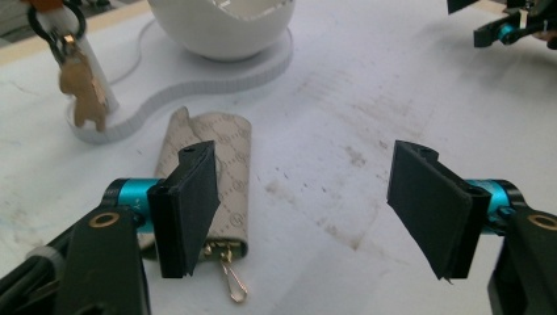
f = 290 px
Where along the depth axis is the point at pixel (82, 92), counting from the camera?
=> About 0.18 m.
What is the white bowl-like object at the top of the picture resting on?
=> It is resting on a pale, curvy-edged base on the table.
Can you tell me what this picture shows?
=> A black robotic gripper with teal parts is open above a smudged white table, with a beige patterned pouch, a white rounded container on a wavy-edged base, and a brown animal-shaped charm nearby.
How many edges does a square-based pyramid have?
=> Eight edges
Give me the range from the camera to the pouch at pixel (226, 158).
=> About 0.19 m.
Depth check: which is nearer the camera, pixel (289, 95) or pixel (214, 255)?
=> Pixel (214, 255).
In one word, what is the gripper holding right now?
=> Nothing
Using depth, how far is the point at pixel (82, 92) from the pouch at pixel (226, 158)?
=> About 0.10 m.
